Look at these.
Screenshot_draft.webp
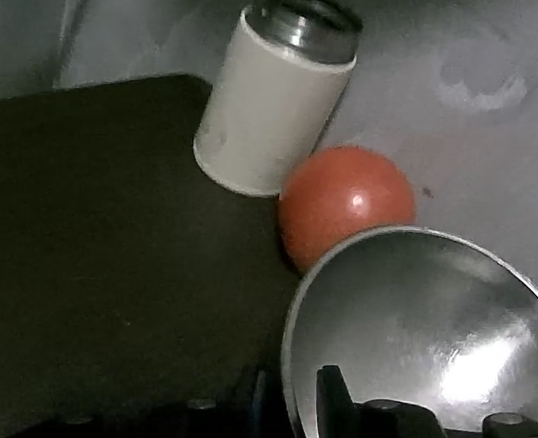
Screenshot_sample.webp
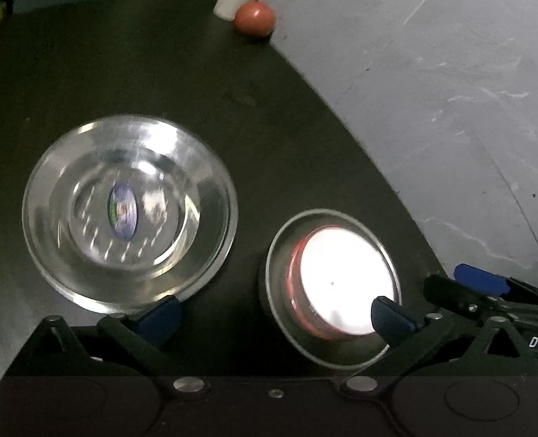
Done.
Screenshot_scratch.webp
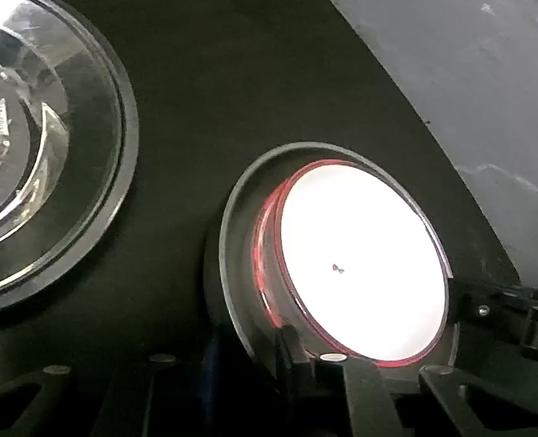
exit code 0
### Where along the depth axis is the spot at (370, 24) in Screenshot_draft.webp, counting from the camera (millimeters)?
299 mm

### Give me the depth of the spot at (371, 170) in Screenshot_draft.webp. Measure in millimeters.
274 mm

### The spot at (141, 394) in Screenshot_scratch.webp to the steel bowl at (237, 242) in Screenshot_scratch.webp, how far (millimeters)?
93 mm

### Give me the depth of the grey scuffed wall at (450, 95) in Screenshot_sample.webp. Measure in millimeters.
293 mm

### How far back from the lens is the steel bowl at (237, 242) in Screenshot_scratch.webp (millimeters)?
171 mm

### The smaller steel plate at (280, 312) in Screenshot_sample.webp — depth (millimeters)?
183 mm

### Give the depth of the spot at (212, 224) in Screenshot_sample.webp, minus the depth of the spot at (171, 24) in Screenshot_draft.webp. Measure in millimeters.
-206 mm

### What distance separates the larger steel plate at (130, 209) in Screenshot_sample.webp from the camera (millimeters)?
218 mm

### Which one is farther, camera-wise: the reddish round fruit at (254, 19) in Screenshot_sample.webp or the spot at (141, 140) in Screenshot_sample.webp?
the reddish round fruit at (254, 19) in Screenshot_sample.webp

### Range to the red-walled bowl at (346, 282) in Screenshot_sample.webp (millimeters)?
205 mm

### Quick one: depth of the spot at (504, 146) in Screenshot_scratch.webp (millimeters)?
351 mm

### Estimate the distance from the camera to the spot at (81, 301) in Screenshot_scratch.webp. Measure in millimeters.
185 mm

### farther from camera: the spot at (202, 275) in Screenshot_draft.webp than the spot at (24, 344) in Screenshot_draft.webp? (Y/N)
Y

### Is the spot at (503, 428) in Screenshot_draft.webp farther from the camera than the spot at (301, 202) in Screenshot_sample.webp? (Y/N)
N

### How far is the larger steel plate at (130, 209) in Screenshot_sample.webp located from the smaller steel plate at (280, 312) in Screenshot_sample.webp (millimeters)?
141 mm

